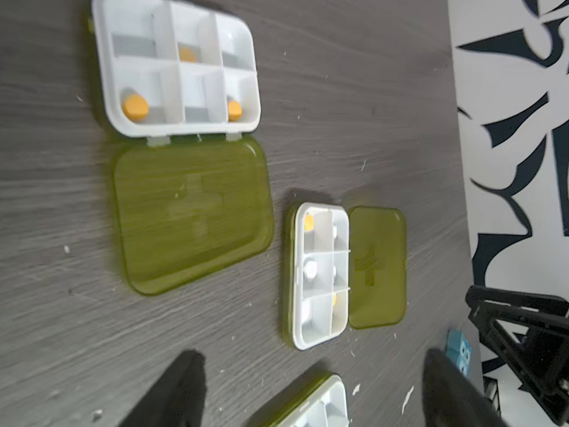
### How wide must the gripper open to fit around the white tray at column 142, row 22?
I'd say 6.6 cm.

